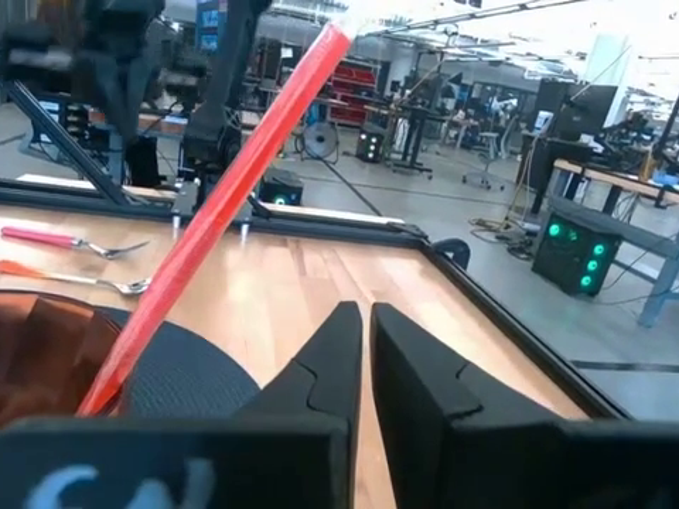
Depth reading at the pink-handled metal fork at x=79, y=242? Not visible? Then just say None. Maybe 59.8 cm.
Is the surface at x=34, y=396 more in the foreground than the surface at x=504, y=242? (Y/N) Y.
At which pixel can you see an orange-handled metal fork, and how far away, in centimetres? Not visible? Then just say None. x=72, y=276, 52.2 cm
